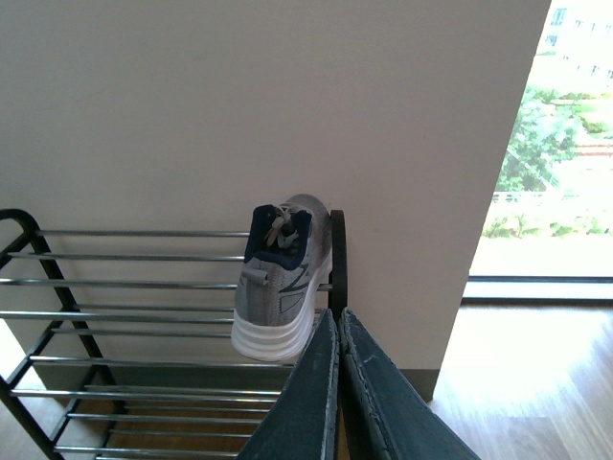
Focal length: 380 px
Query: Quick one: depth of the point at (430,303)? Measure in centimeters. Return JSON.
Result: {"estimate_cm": 70.4}
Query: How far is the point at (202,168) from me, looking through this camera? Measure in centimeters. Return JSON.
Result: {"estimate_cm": 56.3}
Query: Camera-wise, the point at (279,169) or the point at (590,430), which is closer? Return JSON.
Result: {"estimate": "point at (279,169)"}
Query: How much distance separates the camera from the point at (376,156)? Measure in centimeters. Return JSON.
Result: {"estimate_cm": 54.8}
